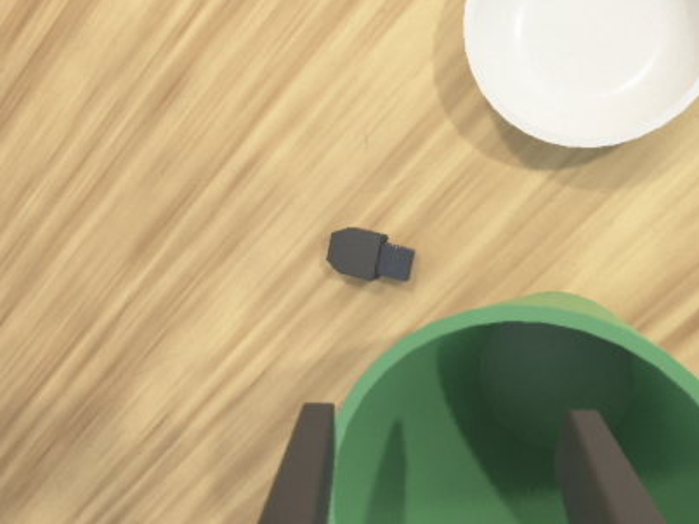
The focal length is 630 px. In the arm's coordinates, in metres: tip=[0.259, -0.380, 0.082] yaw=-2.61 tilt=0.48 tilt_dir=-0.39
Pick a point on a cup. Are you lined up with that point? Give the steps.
Cup: at (488, 448)
Spot straight below the gripper: (524, 306)
Offset right in the image ≈ -0.007 m
Offset up in the image ≈ -0.046 m
Image right, in the arm's axes = (cos(yaw), sin(yaw)) = (cos(-2.61), sin(-2.61)) = (-0.862, -0.507)
Image up, in the arm's axes = (-sin(yaw), cos(yaw)) = (0.507, -0.862)
Move = offset right × image right + offset up × image up = -0.007 × (-0.862, -0.507) + (-0.046) × (0.507, -0.862) = (-0.017, 0.043) m
Target = tip + move = (0.259, -0.380) + (-0.017, 0.043) = (0.242, -0.337) m
Length of the move = √((-0.017)² + 0.043²) = 0.046 m
Lined up (within 0.02 m)? 0.046 ≥ 0.02, so no
